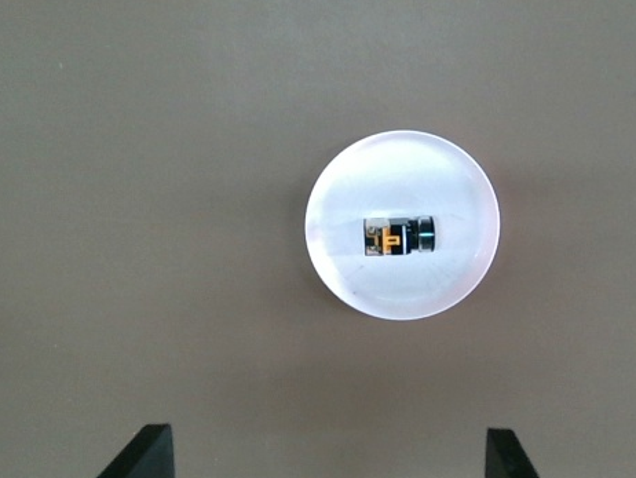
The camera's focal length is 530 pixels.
The surface at (4, 354) or the surface at (424, 175): which one is nearer the camera?
[a] the surface at (424, 175)
[b] the surface at (4, 354)
Answer: a
The surface at (204, 445) or the surface at (260, 123): which one is nearer the camera?
[a] the surface at (260, 123)
[b] the surface at (204, 445)
Answer: a
Where along the depth axis is the surface at (55, 241), counting from the camera?
[a] 561 mm
[b] 295 mm
Answer: a
I'd like to know the distance between the plate at (353, 284) and the surface at (117, 225).
[a] 358 mm
[b] 242 mm
Answer: b
How far is it from the surface at (204, 445) over to the surface at (4, 354)?
[a] 233 mm
[b] 111 mm
Answer: a
